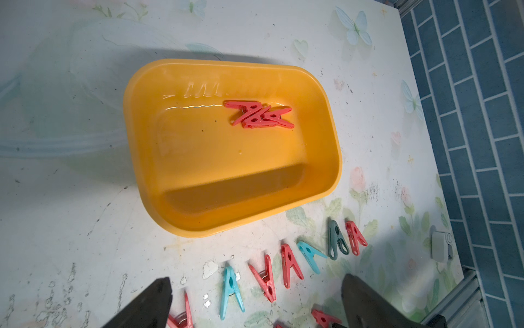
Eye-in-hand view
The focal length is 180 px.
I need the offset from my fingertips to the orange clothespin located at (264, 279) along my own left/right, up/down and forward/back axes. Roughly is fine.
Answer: Right by 12 mm, down by 148 mm, forward by 104 mm
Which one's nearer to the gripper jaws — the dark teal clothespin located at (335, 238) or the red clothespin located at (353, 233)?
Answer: The dark teal clothespin
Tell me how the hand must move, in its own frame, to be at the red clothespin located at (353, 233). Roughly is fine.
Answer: Right by 172 mm, down by 144 mm, forward by 183 mm
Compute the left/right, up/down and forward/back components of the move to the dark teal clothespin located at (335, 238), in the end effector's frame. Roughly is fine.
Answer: Right by 130 mm, down by 135 mm, forward by 162 mm
